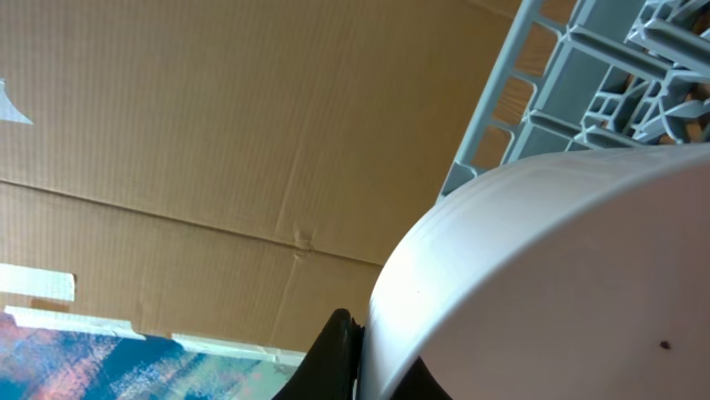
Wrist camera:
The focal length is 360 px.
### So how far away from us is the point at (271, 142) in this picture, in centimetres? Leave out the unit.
46.8

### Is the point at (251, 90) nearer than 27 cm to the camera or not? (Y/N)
N.

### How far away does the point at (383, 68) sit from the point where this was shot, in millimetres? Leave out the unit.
445

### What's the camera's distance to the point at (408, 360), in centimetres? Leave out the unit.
6.2

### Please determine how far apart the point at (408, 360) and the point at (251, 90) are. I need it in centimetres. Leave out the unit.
43.3

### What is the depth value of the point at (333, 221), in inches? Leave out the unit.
20.6

